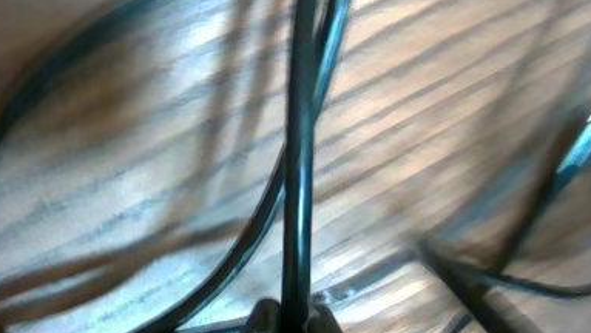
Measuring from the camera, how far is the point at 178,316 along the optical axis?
13.1 centimetres

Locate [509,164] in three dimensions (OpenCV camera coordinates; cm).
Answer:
(7.0, -0.1, 16.2)

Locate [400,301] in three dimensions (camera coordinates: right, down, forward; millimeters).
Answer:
(34, 43, 162)

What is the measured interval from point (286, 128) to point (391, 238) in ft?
0.17

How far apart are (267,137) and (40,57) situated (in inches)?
2.08

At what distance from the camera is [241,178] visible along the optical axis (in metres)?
0.13

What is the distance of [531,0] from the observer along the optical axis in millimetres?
144

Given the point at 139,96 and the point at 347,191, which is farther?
the point at 347,191

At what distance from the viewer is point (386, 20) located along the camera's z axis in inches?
5.03

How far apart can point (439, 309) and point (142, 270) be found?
10.1 cm

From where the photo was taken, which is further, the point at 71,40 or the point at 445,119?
the point at 445,119

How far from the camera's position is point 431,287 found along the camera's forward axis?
0.17 m

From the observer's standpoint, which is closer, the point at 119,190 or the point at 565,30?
the point at 119,190

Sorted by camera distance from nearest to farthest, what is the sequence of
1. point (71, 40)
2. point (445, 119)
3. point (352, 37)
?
point (71, 40) → point (352, 37) → point (445, 119)

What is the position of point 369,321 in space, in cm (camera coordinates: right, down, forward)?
(2.3, 4.9, 15.9)

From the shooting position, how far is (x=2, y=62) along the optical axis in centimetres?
9.7

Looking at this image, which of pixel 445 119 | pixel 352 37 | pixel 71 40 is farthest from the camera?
pixel 445 119

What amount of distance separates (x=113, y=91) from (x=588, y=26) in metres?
0.14

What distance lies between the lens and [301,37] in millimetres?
120

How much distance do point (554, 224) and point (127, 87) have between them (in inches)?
6.08

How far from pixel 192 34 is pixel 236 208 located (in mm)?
45

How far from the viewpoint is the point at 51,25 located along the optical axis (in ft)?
0.32

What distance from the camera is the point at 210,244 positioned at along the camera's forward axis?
0.421 feet
